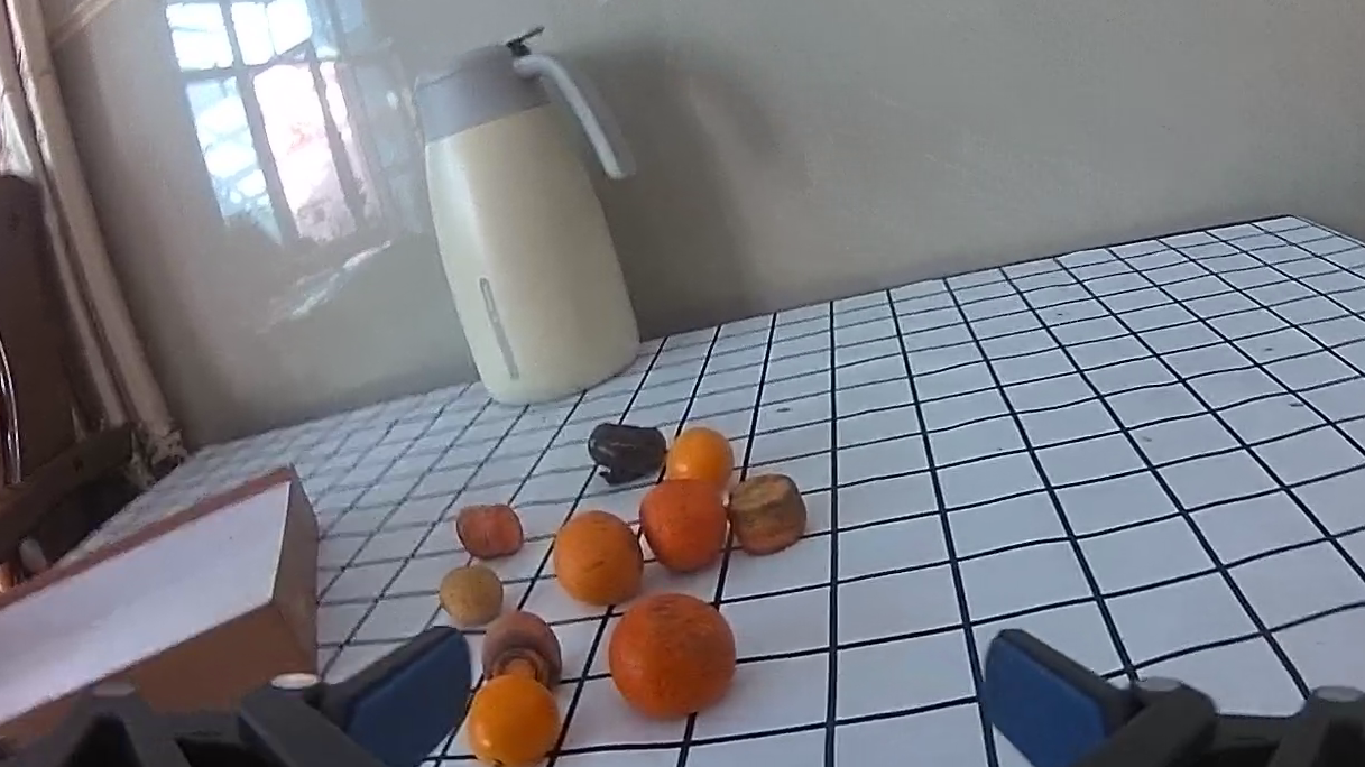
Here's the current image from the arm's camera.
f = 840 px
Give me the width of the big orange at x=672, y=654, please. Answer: 43 mm
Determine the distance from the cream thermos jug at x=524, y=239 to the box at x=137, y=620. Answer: 384 mm
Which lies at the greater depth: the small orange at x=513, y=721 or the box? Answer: the box
